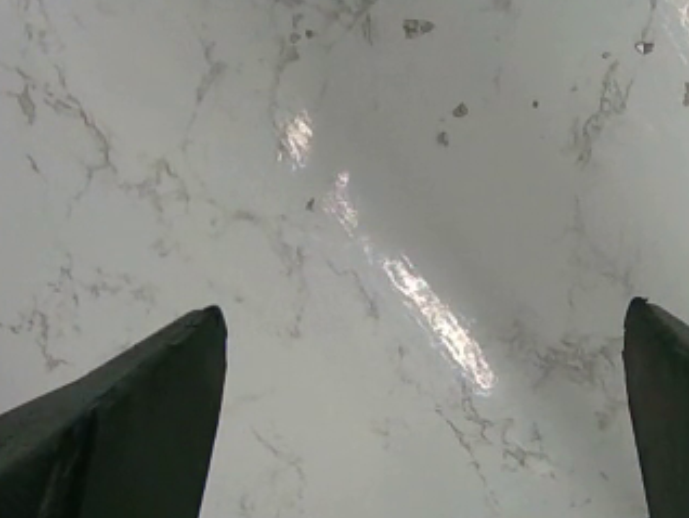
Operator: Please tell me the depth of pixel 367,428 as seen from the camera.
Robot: 0.341 m
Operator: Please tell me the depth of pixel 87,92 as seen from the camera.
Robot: 0.313 m
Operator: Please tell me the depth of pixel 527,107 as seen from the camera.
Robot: 0.304 m
